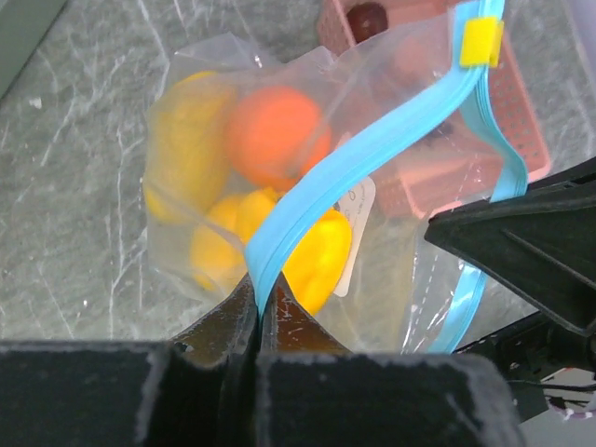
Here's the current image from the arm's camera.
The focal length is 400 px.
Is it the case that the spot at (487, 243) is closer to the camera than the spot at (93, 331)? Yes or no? Yes.
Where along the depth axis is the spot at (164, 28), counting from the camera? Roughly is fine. 469 mm.
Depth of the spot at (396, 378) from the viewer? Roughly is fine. 33 mm.
